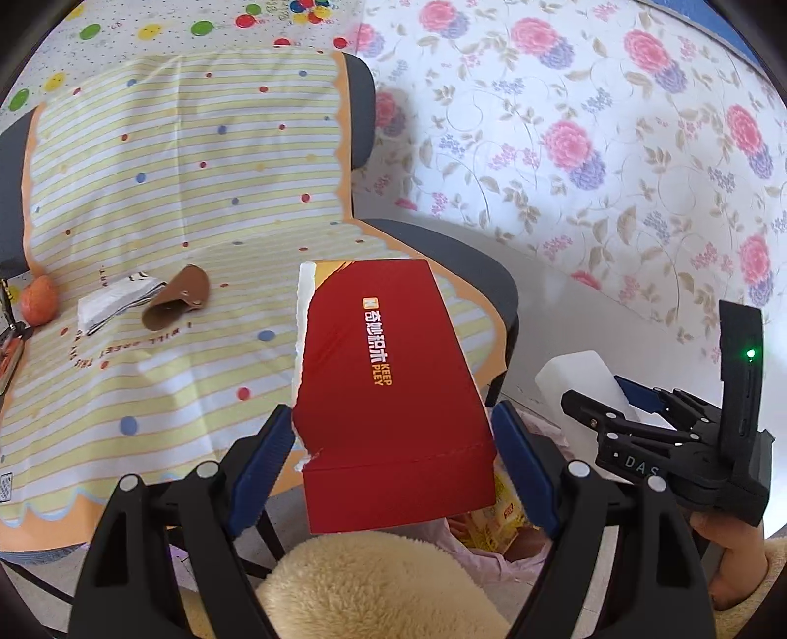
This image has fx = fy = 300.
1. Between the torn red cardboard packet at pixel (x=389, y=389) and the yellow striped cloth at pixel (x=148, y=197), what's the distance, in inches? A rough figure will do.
They're about 17 inches apart.
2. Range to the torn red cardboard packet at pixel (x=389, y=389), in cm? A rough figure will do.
I'd estimate 12 centimetres.
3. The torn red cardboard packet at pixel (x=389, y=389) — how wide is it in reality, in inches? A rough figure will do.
Around 3 inches, I'd say.
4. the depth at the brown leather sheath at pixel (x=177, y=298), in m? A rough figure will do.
0.22 metres from the camera.
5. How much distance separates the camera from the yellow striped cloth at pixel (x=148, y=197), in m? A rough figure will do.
I'd say 0.29 metres.
